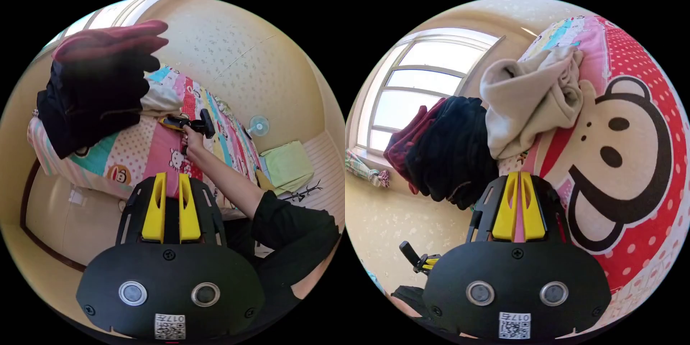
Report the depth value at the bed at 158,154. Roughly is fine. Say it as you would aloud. thirty centimetres
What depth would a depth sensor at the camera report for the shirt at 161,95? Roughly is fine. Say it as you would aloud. thirty-two centimetres
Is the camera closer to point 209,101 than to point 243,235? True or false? false
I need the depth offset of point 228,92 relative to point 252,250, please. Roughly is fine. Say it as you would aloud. sixty-six centimetres
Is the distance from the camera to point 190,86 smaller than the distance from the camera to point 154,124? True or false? false
